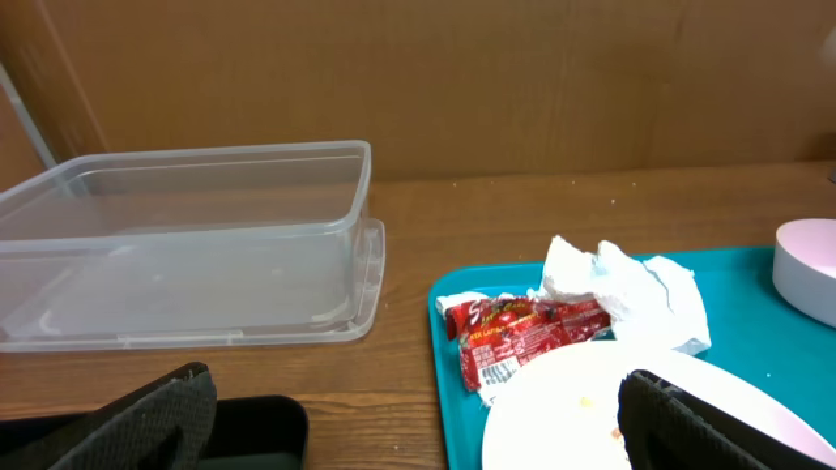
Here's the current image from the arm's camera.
(1) How close are the fingertips to the white bowl seen at (805, 247), distance-wise?
Solution: 41 centimeters in a straight line.
